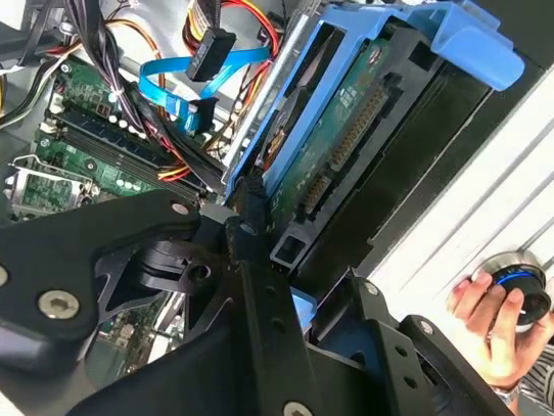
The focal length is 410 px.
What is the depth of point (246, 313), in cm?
8.0
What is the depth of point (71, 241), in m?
0.079
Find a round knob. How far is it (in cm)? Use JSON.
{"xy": [517, 279], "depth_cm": 41.2}
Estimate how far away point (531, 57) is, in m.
0.175
